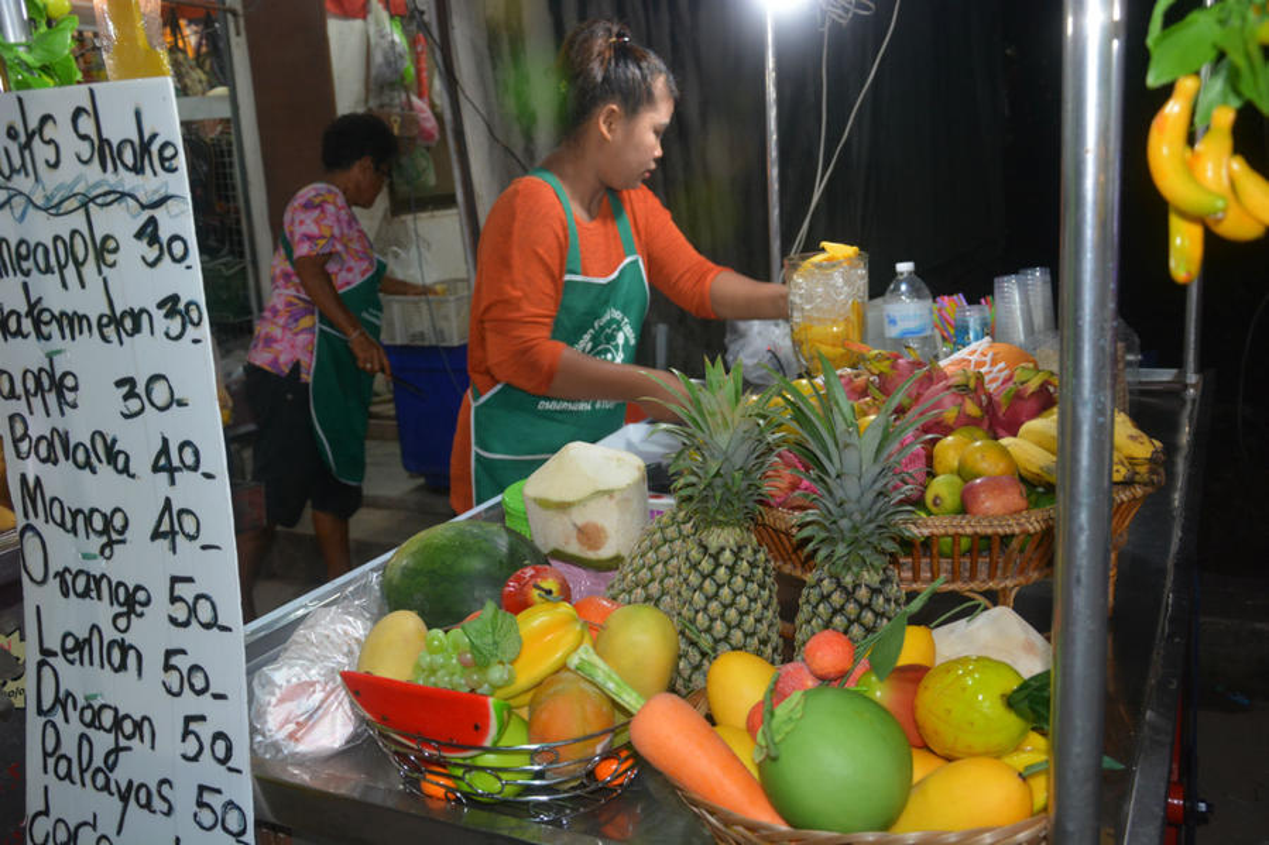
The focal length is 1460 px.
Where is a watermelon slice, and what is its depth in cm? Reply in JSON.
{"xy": [431, 711], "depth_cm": 125.1}
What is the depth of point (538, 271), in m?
2.381
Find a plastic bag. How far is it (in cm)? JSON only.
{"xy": [314, 682], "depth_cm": 142.2}
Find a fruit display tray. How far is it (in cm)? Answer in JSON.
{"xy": [966, 549], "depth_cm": 153.3}
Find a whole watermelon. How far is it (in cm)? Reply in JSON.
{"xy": [455, 569], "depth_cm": 154.8}
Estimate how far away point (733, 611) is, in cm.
142.6
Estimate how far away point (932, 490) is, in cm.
158.7
